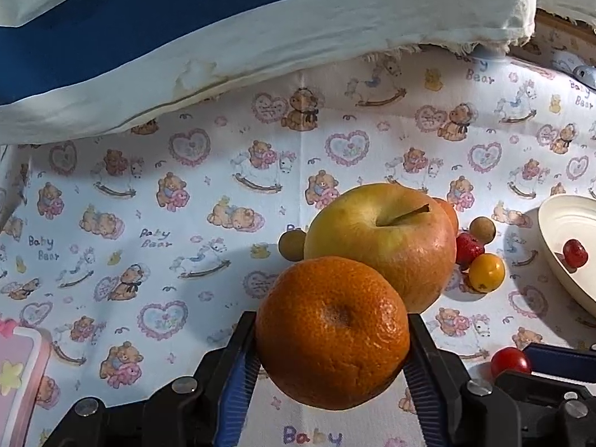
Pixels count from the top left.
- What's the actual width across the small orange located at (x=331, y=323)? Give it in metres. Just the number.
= 0.045
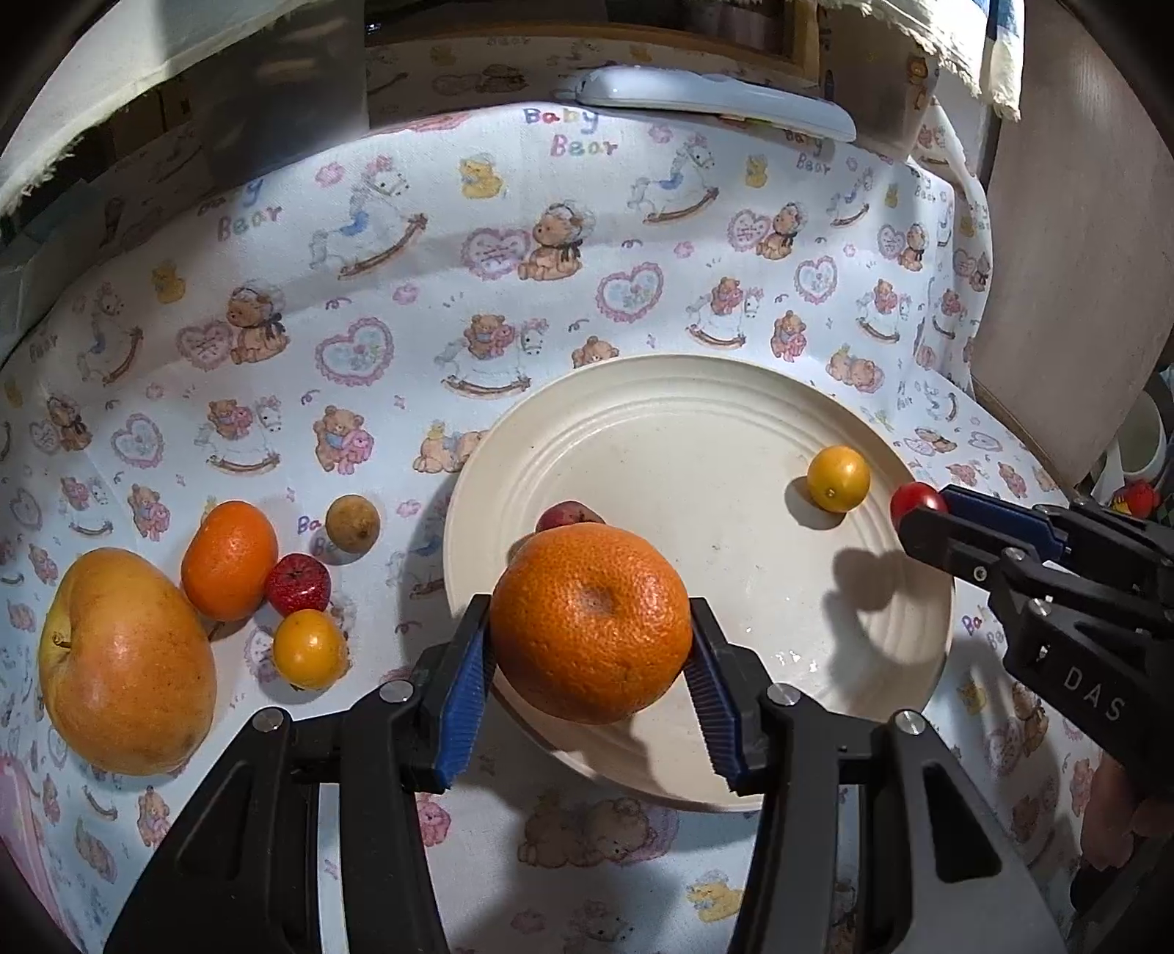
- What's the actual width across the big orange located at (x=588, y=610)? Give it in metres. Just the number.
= 0.046
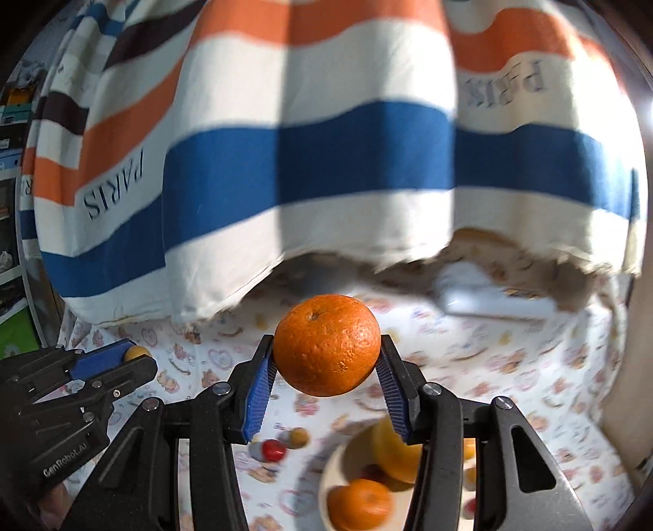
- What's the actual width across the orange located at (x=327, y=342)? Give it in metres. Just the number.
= 0.045
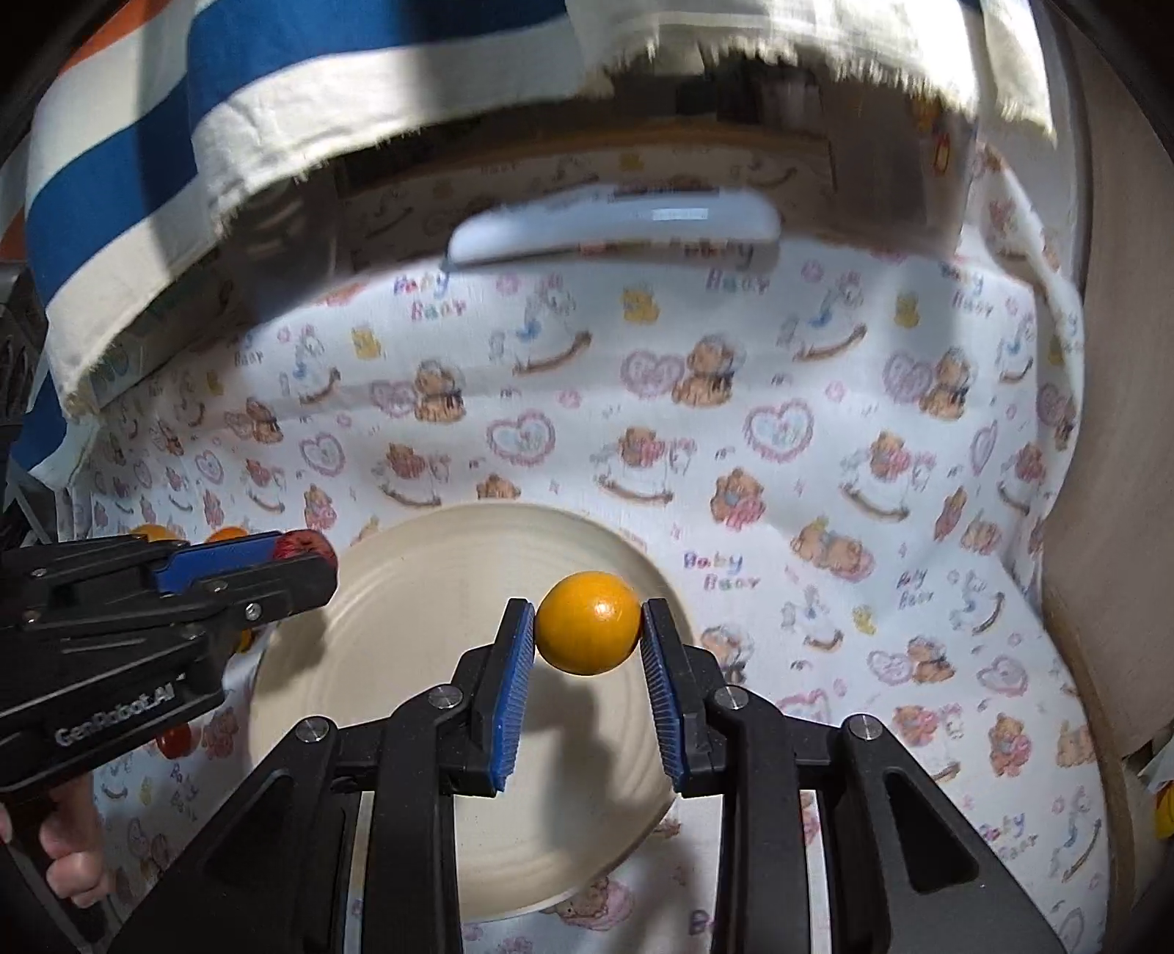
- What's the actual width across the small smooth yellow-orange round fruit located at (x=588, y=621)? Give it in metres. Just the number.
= 0.027
